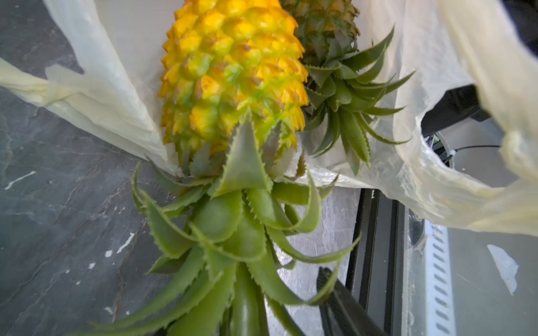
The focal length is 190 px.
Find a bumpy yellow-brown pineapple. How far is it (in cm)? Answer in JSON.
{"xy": [236, 72], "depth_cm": 8.7}
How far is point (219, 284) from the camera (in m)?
0.064
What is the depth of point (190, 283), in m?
0.063
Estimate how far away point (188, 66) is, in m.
0.088
